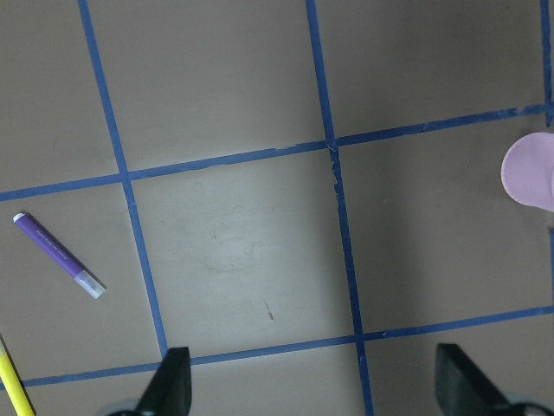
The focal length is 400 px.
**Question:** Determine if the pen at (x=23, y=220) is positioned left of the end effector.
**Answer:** yep

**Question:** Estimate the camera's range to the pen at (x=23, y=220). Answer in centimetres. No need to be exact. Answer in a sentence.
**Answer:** The pen at (x=23, y=220) lies at roughly 47 centimeters from the camera.

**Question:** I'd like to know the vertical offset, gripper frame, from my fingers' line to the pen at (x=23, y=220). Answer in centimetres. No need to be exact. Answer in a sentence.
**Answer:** Aligning the fingers with the pen at (x=23, y=220), as seen in the wrist camera, takes a vertical move of 1 centimeter up.

